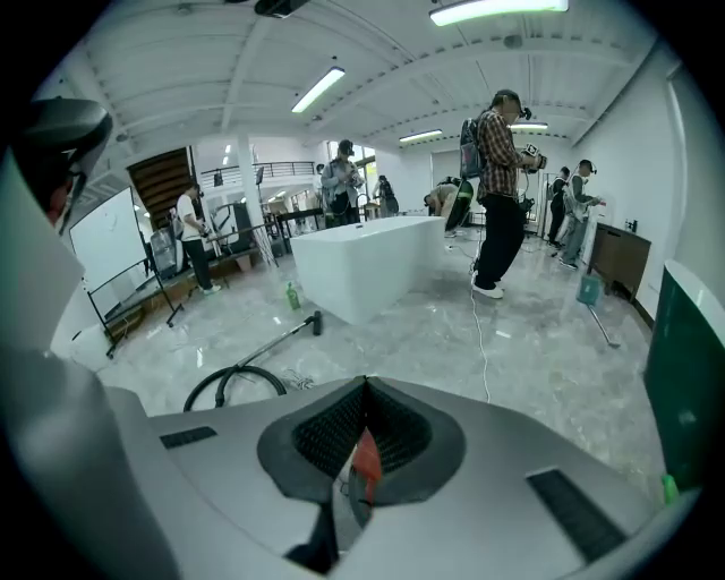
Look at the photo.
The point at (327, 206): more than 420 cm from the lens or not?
No.
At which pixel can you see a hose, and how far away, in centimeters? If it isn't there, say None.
(221, 390), 68 cm
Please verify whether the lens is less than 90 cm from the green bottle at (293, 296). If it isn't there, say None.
No.
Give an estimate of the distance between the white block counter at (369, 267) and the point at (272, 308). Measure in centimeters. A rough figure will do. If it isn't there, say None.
About 107 cm.
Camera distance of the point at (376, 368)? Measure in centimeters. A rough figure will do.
About 85 cm.
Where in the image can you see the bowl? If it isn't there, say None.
None
